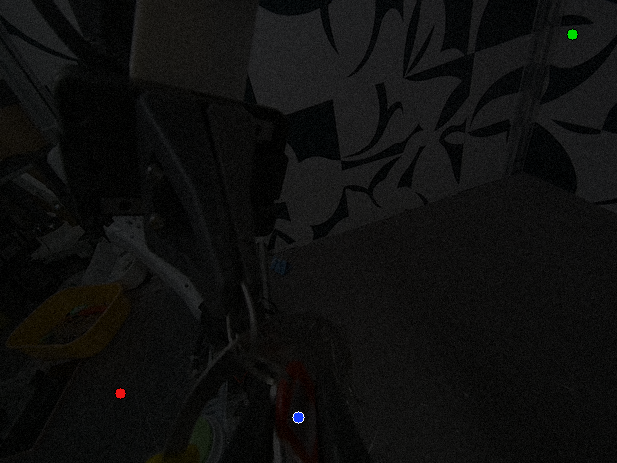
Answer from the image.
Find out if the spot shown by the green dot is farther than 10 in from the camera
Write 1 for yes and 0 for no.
1
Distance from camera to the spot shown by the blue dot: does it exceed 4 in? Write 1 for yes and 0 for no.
0
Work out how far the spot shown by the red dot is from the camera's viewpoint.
18.3 in.
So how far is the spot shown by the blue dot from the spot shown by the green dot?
33.1 in.
